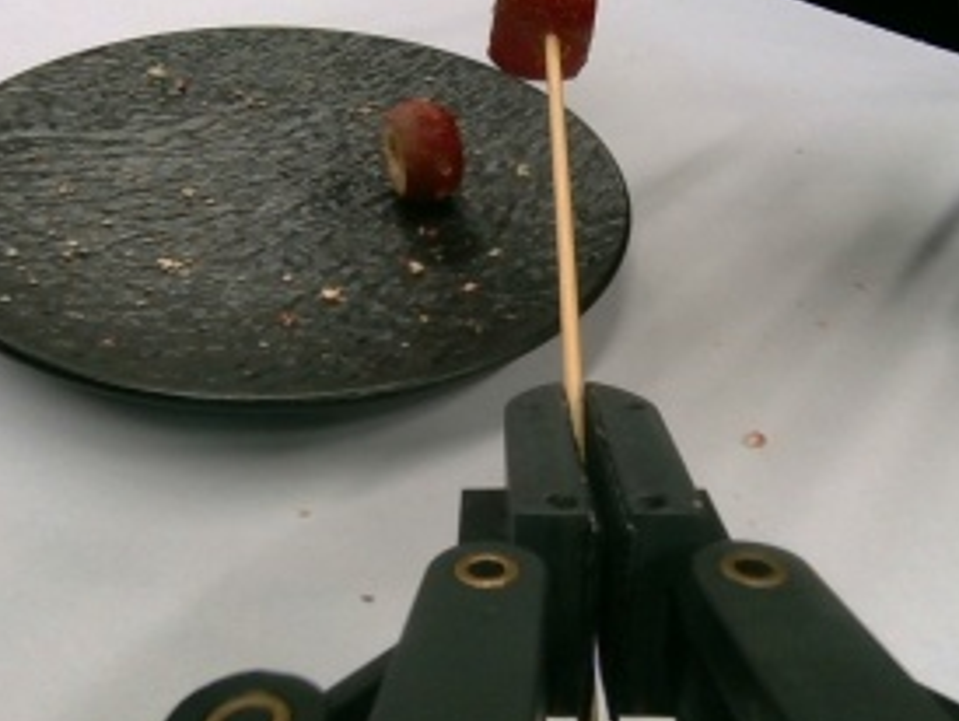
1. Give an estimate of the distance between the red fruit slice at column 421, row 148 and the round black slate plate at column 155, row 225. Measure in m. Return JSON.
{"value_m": 0.082}
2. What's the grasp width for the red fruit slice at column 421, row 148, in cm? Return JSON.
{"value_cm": 2.4}
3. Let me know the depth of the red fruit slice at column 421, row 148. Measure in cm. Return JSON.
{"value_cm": 23.2}
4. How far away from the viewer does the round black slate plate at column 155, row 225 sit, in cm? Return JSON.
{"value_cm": 22.3}
